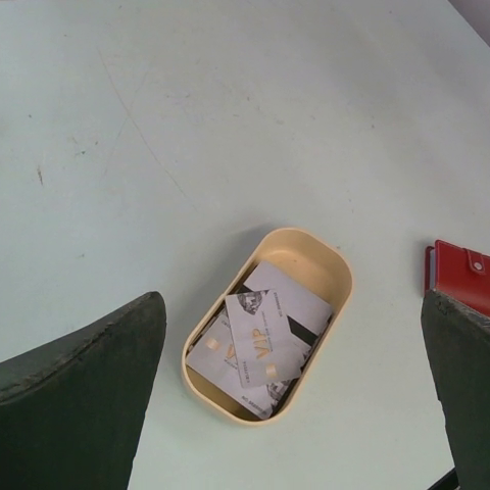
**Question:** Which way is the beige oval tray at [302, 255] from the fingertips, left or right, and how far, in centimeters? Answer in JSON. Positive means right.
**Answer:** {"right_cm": 0.8}

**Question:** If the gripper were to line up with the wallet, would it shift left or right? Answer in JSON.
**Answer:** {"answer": "right"}

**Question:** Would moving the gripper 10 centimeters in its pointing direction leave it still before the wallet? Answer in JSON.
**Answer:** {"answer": true}

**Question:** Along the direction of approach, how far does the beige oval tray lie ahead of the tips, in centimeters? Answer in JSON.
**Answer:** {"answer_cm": 20.6}

